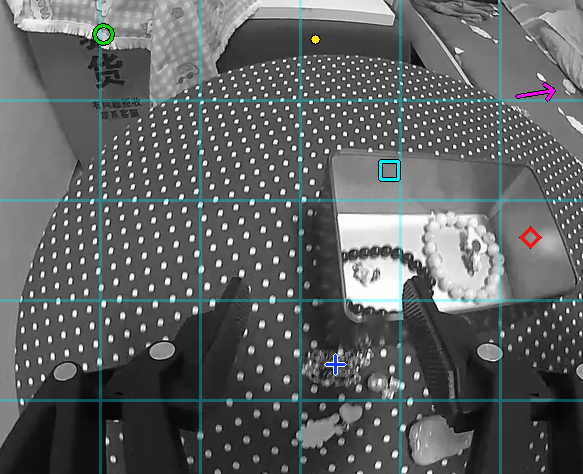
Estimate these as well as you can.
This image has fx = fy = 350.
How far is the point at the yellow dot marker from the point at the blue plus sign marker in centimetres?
118.6 centimeters
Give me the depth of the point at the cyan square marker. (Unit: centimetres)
20.4 centimeters
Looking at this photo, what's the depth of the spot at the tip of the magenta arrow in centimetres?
90.1 centimeters
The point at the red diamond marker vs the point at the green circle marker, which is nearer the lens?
the point at the red diamond marker
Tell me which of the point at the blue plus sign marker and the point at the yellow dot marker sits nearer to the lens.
the point at the blue plus sign marker
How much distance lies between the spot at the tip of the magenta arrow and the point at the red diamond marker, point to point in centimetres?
115.5 centimeters
